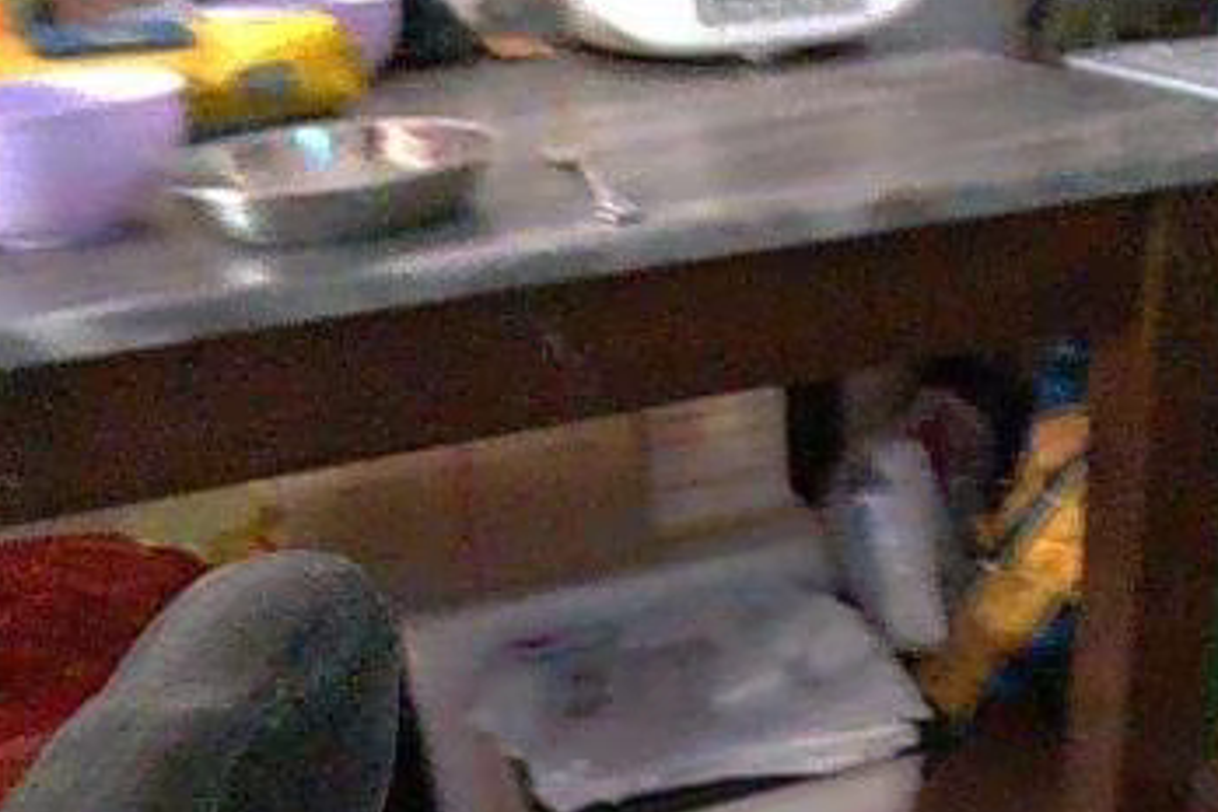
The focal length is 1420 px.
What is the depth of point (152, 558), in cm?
92.1
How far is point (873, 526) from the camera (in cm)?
119.0
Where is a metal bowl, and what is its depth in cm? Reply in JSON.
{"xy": [281, 204], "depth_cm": 59.0}
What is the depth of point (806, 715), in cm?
107.0
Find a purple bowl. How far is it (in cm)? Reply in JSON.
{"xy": [26, 162], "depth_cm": 61.4}
